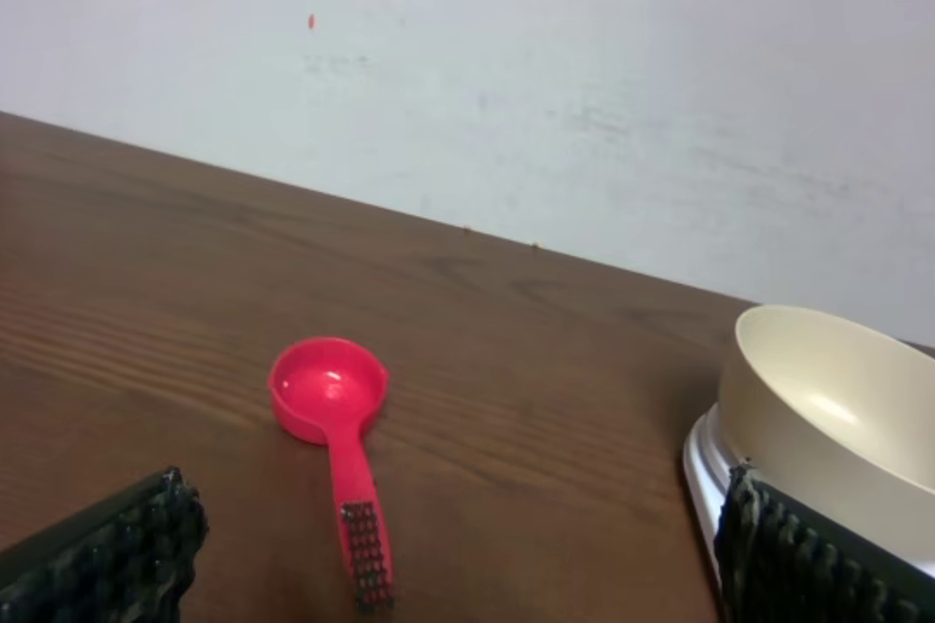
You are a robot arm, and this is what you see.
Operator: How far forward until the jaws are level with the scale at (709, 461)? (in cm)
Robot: It's 19.1 centimeters.
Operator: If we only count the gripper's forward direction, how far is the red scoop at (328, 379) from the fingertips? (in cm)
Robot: Approximately 21.7 centimeters.
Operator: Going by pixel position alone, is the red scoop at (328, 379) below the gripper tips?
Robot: No.
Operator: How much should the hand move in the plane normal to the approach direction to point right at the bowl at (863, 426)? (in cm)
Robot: The alignment correction needed for the bowl at (863, 426) in gripper coordinates is 26.4 centimeters right and 15.9 centimeters down.
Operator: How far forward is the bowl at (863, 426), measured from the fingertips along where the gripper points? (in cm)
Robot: 22.9 centimeters from the fingertips.
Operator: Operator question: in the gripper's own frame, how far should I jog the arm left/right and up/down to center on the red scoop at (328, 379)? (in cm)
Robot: Move the gripper 8.3 centimeters left and 11.5 centimeters down.
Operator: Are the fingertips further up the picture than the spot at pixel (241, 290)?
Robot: No.
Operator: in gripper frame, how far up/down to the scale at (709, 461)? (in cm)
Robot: The TCP, moving up or down in the gripper frame to center on the scale at (709, 461), needs to go 15.5 centimeters down.
